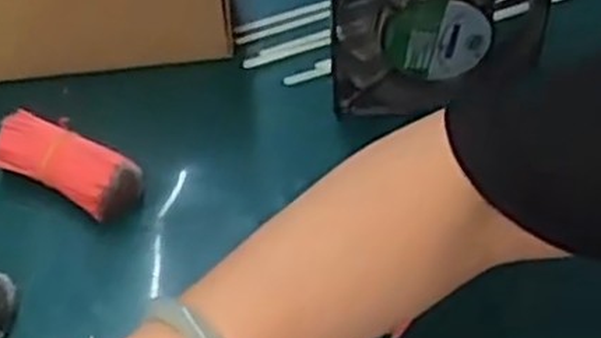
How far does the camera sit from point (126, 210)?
53.0cm

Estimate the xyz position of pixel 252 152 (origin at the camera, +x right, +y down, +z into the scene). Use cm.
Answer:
(-3.0, -1.0, 57.2)

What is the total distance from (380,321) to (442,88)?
20.4cm

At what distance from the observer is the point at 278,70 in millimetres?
613

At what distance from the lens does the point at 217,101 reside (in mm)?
603

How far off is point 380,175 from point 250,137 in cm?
19.6

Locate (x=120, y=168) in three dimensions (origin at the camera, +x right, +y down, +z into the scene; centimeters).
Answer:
(-10.1, 0.0, 51.7)

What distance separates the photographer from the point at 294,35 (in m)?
0.635

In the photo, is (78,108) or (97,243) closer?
(97,243)

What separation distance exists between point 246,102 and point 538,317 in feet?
0.766

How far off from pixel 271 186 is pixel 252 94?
82 mm

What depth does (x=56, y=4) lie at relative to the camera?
557mm

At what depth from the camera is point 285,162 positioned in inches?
22.02

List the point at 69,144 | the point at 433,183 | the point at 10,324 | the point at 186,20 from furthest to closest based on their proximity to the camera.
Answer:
the point at 186,20
the point at 69,144
the point at 10,324
the point at 433,183

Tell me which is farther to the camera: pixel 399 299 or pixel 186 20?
pixel 186 20

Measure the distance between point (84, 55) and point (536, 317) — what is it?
1.069ft

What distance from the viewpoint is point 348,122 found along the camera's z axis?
58.0cm

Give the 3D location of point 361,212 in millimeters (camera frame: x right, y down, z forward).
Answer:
(25, 18, 392)

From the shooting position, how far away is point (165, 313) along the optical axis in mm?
376

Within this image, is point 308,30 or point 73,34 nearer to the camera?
point 73,34

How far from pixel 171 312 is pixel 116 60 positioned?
276 mm

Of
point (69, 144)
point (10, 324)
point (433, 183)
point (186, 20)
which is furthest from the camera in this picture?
point (186, 20)

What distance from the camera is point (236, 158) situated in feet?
1.873
